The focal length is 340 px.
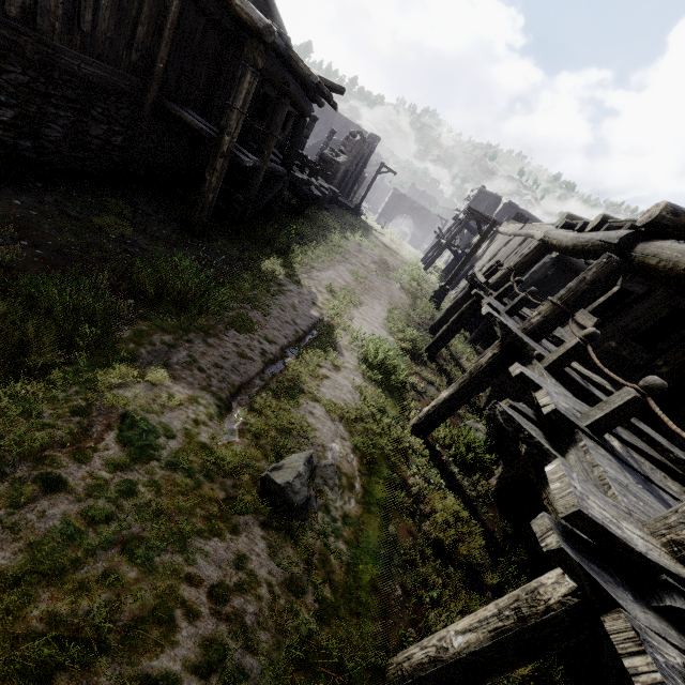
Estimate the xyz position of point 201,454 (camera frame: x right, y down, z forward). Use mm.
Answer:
(-1643, 1306, 3998)

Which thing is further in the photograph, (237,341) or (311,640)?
(237,341)

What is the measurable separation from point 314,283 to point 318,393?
203 inches

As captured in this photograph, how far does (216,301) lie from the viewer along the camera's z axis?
21.5ft

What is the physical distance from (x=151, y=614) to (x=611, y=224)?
9059mm

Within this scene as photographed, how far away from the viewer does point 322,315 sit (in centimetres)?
912

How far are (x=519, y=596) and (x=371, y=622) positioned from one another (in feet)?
5.44

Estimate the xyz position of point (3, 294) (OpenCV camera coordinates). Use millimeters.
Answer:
(-4428, -623, 4477)

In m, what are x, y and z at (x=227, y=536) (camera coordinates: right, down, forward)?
(-1.16, 1.95, 3.45)

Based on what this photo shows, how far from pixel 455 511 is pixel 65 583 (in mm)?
5047

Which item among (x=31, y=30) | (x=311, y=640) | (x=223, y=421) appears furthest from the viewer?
(x=31, y=30)

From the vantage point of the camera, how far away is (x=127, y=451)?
3.59 meters

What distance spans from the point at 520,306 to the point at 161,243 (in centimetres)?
802

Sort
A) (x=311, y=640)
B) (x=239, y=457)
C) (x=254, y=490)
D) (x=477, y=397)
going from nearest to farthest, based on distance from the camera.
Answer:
(x=311, y=640) → (x=254, y=490) → (x=239, y=457) → (x=477, y=397)

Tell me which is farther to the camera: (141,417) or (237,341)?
(237,341)

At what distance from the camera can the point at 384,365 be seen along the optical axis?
8148 millimetres

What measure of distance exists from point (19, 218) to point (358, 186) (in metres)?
37.0

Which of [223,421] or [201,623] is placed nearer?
[201,623]

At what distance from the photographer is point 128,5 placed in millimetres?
6840

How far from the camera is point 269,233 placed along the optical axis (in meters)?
11.8

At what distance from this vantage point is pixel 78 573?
2654 millimetres

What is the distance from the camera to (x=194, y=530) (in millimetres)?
3334

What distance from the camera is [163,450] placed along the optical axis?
381cm
